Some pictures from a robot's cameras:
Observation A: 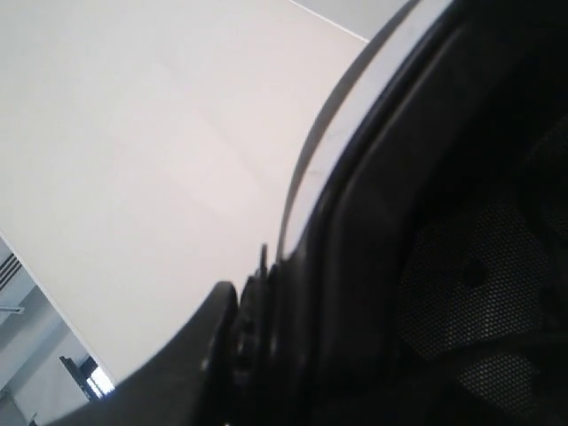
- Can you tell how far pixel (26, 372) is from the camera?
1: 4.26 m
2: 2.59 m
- 2
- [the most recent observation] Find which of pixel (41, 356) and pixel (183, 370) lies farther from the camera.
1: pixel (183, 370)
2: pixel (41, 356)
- 2
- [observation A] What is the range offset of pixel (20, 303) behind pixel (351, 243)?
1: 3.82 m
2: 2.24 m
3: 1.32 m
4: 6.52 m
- 2
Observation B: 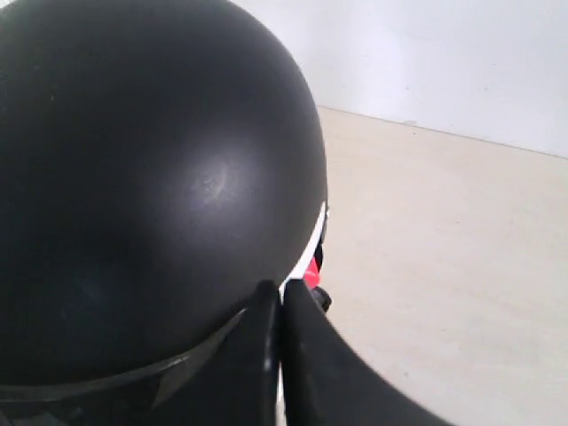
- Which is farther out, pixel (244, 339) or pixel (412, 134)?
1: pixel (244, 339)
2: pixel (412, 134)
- 2
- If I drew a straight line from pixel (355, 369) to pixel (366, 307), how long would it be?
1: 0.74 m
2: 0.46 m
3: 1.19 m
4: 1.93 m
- 2
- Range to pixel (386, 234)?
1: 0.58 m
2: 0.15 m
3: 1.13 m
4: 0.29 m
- 1
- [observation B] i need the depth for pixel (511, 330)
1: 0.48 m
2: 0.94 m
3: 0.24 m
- 1
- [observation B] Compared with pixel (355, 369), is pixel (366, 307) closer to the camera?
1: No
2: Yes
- 1
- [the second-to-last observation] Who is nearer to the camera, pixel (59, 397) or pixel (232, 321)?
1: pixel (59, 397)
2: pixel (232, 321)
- 2
